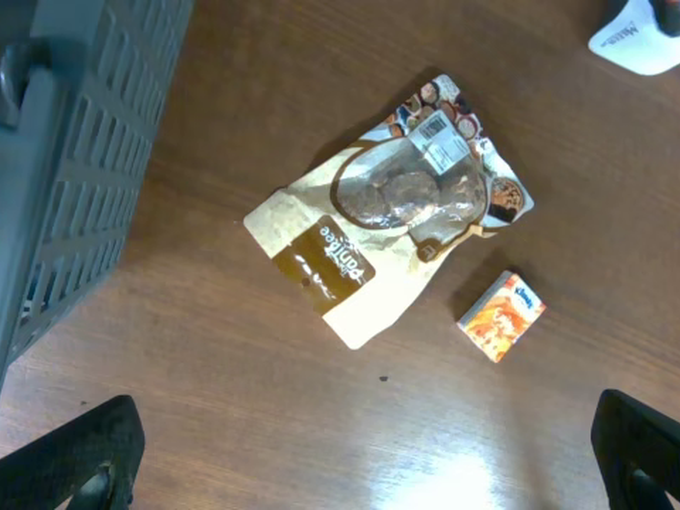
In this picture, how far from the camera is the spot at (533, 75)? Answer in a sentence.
From the viewpoint of this photo, the spot at (533, 75) is 445 millimeters away.
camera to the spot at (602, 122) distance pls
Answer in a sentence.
Relative to the camera, the spot at (602, 122) sits at a depth of 459 millimeters.
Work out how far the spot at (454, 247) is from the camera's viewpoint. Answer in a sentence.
The depth at the spot at (454, 247) is 421 millimeters.
